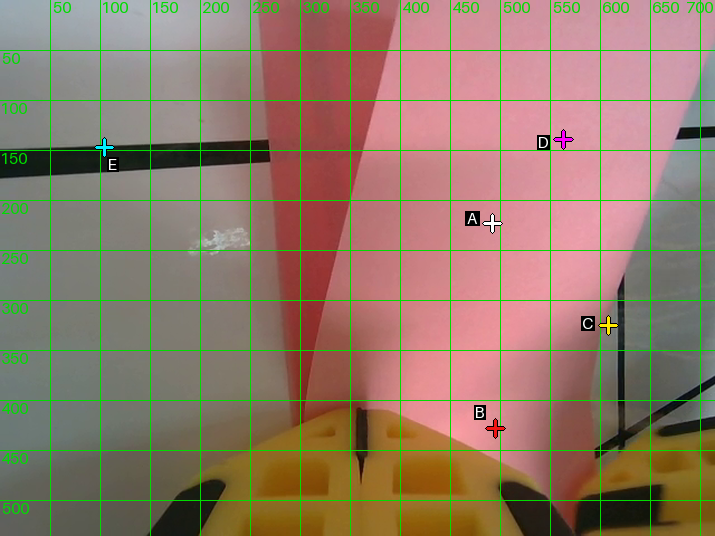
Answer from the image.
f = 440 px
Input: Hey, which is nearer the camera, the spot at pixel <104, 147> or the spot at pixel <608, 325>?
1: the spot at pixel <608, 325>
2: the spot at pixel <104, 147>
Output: 2
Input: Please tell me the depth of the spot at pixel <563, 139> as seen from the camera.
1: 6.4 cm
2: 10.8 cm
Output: 2
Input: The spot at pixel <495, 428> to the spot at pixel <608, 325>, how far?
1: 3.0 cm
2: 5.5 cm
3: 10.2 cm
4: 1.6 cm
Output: 2
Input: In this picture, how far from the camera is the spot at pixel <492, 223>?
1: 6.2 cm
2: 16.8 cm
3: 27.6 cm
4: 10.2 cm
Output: 4
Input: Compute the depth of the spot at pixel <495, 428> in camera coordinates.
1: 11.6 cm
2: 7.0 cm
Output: 1
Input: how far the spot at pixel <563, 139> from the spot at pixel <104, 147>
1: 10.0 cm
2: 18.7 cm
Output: 1
